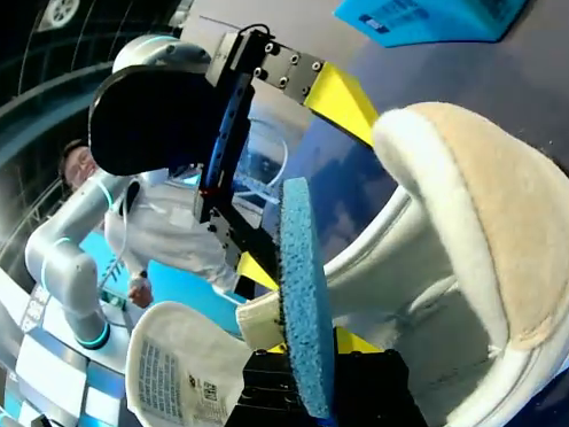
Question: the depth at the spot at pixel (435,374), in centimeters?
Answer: 10.0cm

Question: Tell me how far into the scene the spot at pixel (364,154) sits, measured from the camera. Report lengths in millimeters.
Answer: 320mm

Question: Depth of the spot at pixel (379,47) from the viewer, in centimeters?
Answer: 45.8cm

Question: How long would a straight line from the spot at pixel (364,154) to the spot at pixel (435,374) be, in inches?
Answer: 11.3in

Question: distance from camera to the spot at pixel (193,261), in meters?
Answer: 0.917m

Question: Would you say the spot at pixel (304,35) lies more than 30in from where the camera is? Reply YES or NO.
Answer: YES

